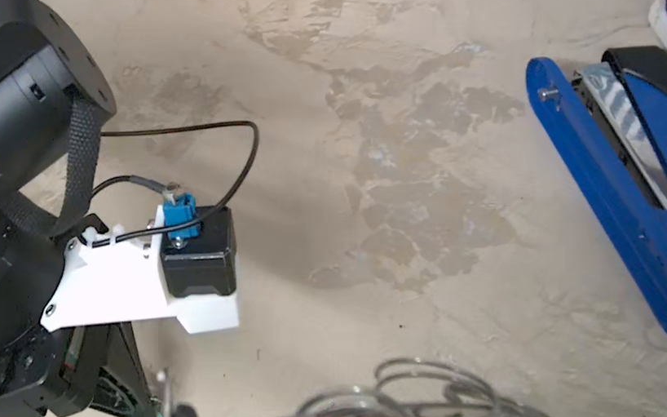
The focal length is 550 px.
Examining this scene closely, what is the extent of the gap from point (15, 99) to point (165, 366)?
21.2cm

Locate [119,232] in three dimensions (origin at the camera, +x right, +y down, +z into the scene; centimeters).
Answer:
(-10.2, 1.2, 25.1)

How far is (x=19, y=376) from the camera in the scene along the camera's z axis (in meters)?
0.225

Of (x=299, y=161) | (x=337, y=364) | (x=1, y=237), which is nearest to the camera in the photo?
(x=1, y=237)

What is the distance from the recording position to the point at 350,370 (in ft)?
1.092

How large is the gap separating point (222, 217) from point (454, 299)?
15.5 centimetres

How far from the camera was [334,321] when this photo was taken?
348mm

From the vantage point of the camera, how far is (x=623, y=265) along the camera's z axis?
34.0 cm

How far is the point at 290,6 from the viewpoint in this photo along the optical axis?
19.49 inches

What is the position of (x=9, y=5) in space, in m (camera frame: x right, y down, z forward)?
(-0.120, -0.071, 0.177)

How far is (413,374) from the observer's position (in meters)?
0.329

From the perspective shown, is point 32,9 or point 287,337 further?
point 287,337

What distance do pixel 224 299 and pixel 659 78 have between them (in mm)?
263

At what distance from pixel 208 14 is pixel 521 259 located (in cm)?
33.8

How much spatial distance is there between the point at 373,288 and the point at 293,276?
0.159ft

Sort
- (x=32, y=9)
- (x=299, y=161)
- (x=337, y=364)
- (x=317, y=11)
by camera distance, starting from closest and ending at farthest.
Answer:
1. (x=32, y=9)
2. (x=337, y=364)
3. (x=299, y=161)
4. (x=317, y=11)

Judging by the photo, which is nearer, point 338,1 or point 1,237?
point 1,237

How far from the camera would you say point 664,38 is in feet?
1.296

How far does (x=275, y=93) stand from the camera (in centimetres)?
44.6

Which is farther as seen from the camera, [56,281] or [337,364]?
[337,364]

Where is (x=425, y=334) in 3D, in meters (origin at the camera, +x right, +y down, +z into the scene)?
(0.043, 0.061, 0.338)

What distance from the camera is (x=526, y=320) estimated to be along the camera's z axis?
1.098 feet

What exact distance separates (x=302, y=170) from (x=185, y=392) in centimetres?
16.1
